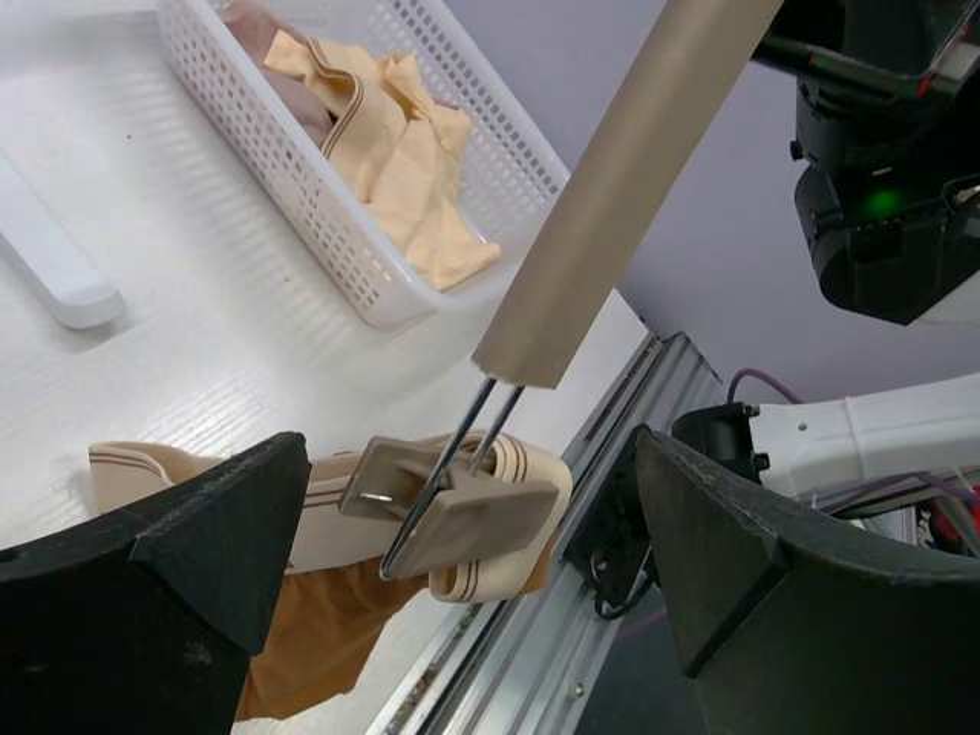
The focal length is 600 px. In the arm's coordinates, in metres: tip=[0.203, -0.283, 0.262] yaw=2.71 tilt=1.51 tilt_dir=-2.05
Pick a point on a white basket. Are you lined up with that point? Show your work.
White basket: pixel (307, 199)
Going straight down, the gripper lands at: (470, 441)
Gap right in the image ≈ -0.016 m
Gap up in the image ≈ 0.267 m
Image right, in the arm's axes = (cos(yaw), sin(yaw)) = (cos(2.71), sin(2.71)) = (-0.908, 0.418)
Image up, in the arm's axes = (-sin(yaw), cos(yaw)) = (-0.418, -0.908)
Move = gap right · image right + gap up · image up = -0.016 · (-0.908, 0.418) + 0.267 · (-0.418, -0.908) = (-0.097, -0.249) m
New position = tip + move = (0.203, -0.283) + (-0.097, -0.249) = (0.106, -0.532) m
Length of the move = √((-0.097)² + (-0.249)²) = 0.267 m
Lined up (within 0.02 m)? 0.267 ≥ 0.02, so no
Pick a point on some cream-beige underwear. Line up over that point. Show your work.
Cream-beige underwear: pixel (406, 153)
Going straight down, the gripper lands at: (470, 441)
Gap right in the image ≈ 0.052 m (as if seen from straight overhead; perspective puts the point's pixel left of the landing spot)
Gap up in the image ≈ 0.371 m
Image right, in the arm's axes = (cos(yaw), sin(yaw)) = (cos(2.71), sin(2.71)) = (-0.908, 0.418)
Image up, in the arm's axes = (-sin(yaw), cos(yaw)) = (-0.418, -0.908)
Move = gap right · image right + gap up · image up = 0.052 · (-0.908, 0.418) + 0.371 · (-0.418, -0.908) = (-0.202, -0.315) m
New position = tip + move = (0.203, -0.283) + (-0.202, -0.315) = (0.001, -0.598) m
Length of the move = √((-0.202)² + (-0.315)²) = 0.374 m
Lined up before the move (within 0.02 m)? 0.374 ≥ 0.02, so no
